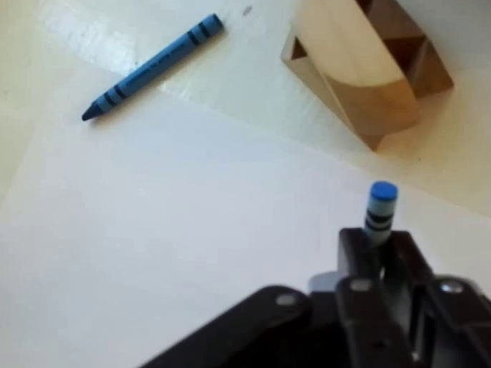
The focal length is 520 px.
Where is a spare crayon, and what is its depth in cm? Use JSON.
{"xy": [154, 68], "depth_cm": 25.5}
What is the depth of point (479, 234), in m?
0.203
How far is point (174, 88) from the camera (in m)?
0.257
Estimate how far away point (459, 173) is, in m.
0.209
